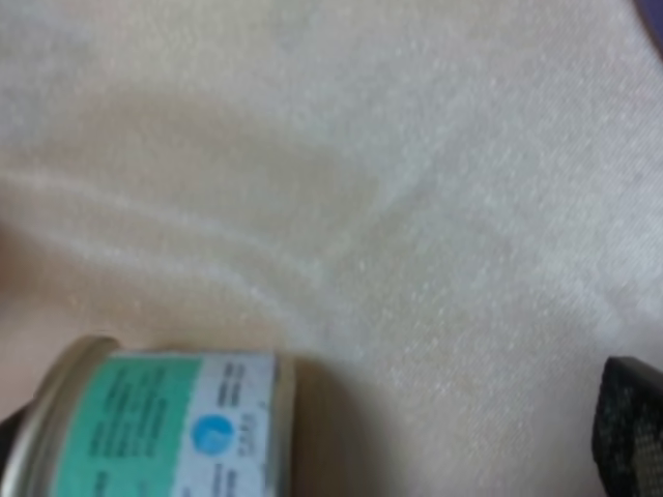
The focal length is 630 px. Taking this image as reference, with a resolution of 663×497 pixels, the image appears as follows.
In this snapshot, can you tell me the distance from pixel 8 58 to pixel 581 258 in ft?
0.397

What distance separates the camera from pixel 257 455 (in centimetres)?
9.6

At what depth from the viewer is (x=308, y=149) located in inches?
4.99

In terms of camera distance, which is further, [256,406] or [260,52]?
[260,52]

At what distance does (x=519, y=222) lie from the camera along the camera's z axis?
127 mm

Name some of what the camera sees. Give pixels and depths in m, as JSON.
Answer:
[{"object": "can", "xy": [156, 425], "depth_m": 0.096}]

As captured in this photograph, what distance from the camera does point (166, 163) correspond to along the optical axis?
0.129m

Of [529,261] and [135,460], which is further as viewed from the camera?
[529,261]

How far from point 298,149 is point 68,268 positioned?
0.054 metres

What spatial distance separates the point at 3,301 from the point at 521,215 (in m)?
0.109

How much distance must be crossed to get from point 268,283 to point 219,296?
11mm

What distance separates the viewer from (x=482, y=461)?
136 millimetres

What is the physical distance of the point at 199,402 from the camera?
9.9 centimetres

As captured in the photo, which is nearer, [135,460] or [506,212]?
[135,460]

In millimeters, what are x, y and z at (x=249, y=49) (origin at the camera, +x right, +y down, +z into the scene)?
(-17, -39, 124)

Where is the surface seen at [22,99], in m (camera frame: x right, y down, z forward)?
(-0.063, -0.030, 0.128)

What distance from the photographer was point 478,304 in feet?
0.427

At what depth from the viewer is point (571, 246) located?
12.7 centimetres
